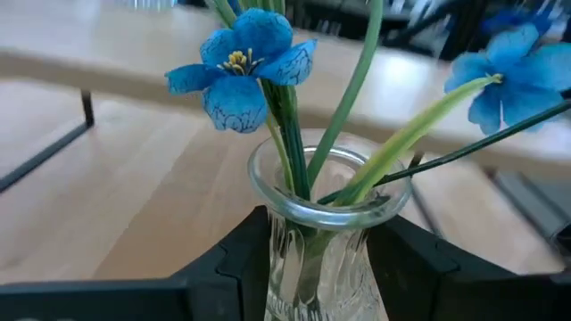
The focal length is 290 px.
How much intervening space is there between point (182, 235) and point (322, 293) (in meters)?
0.17

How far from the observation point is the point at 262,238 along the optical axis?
0.08 metres

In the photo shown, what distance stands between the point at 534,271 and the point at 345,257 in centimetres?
29.7

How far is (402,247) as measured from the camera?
0.242 feet

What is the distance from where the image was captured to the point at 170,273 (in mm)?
207

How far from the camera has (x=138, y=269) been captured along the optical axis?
20.4cm

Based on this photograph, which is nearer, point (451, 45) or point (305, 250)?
point (305, 250)

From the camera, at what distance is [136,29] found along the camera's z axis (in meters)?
0.18

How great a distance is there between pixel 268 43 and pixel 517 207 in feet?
1.45

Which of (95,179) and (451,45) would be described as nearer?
(95,179)

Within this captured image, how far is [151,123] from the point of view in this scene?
1.230 ft

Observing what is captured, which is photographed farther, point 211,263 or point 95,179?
point 95,179

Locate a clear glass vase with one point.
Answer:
(322, 241)

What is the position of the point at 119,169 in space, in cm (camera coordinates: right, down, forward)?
(-17.0, 0.6, 28.9)

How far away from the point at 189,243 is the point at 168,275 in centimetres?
3.1

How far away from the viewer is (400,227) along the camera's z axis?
8.3cm

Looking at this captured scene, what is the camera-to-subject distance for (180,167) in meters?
0.31

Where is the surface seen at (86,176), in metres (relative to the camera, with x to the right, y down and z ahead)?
(-0.191, 0.013, 0.271)
